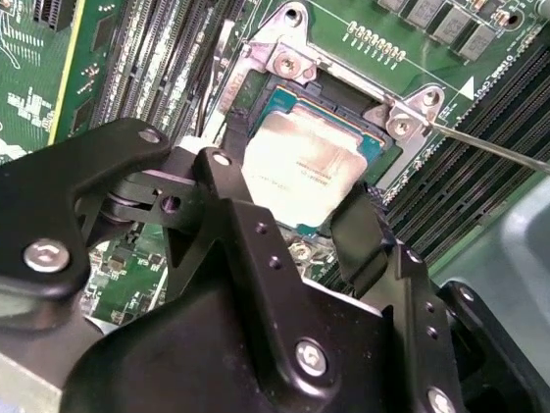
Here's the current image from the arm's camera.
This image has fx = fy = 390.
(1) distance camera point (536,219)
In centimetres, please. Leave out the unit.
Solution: 15.8
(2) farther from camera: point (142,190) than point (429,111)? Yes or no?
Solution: no
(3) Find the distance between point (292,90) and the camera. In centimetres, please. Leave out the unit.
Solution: 13.2
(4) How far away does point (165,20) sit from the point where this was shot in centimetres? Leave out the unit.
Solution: 12.1
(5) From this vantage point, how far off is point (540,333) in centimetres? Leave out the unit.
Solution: 13.7
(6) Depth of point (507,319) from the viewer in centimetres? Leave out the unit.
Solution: 15.0
